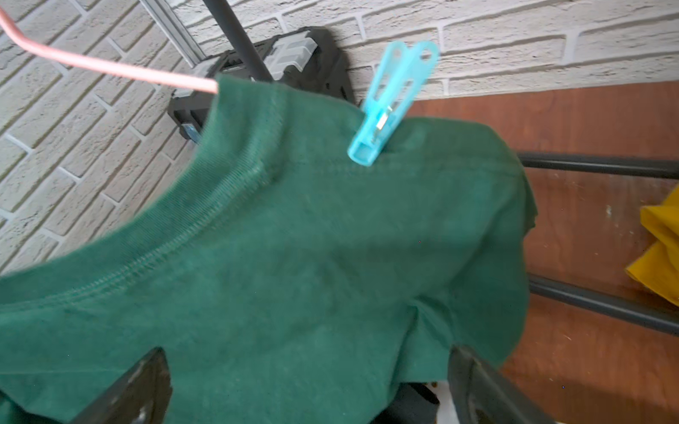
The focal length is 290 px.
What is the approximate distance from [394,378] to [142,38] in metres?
0.84

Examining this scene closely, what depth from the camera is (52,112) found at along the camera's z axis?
1.701 feet

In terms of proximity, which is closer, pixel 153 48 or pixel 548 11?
pixel 548 11

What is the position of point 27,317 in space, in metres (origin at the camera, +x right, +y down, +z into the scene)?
(-0.142, 0.045, 0.119)

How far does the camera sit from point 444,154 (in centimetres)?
15.8

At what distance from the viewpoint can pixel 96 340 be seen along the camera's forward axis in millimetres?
141

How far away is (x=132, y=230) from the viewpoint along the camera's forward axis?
0.12 metres

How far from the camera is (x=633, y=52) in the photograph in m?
0.42

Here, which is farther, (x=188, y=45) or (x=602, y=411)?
(x=188, y=45)

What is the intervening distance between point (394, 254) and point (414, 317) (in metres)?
0.08

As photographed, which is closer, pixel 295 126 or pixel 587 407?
pixel 295 126

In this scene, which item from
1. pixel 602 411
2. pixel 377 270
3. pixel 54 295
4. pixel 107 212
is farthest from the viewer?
pixel 107 212

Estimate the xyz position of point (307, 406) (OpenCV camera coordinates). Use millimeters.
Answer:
(-26, 137, 222)

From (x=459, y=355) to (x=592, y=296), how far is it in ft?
0.93

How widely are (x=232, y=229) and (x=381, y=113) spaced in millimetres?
86

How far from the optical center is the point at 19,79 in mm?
472

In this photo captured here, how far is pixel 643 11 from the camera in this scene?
1.270 ft

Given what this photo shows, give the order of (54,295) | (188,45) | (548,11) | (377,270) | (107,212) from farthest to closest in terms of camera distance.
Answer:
(188,45) → (107,212) → (548,11) → (377,270) → (54,295)

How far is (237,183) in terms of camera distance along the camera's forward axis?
0.411 feet

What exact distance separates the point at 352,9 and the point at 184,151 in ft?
1.84

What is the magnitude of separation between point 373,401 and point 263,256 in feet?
0.51

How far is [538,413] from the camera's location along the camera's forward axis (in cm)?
7.8

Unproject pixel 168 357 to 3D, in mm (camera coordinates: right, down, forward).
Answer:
(-105, 83, 169)
